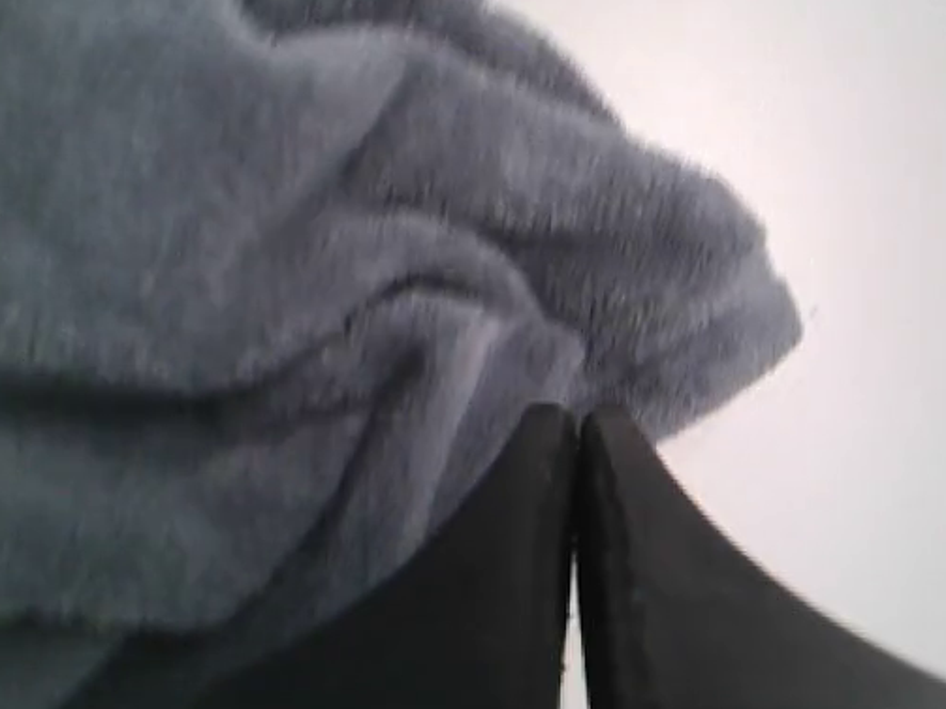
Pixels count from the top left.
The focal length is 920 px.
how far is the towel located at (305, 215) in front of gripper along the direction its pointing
7.1 centimeters
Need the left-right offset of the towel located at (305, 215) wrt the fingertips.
5.1 centimeters to the left
